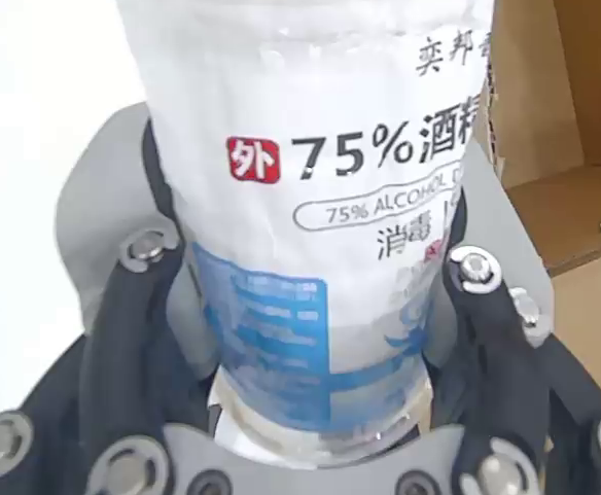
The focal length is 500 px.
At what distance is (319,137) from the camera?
0.220 feet

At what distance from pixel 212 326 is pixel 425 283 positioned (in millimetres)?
43

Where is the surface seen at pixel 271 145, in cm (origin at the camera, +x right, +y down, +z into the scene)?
(-0.4, -1.4, 6.8)

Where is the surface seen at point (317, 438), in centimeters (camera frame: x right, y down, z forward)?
(0.4, 4.0, 11.1)

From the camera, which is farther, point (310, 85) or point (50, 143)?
point (50, 143)

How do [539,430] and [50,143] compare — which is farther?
[50,143]

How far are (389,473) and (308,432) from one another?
0.047 m

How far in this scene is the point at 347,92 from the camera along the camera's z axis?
0.206 ft

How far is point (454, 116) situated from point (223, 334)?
6.0 cm

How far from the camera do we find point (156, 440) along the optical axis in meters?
0.068

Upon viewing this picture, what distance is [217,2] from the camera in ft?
0.191

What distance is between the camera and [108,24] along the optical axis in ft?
1.121

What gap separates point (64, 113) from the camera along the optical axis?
1.143ft

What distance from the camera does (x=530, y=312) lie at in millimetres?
87

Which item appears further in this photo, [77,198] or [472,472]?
[77,198]

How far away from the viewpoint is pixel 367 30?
5.8cm

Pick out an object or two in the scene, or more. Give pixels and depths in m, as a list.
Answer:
- bottle [296, 32]: 0.058 m

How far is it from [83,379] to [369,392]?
2.10 inches
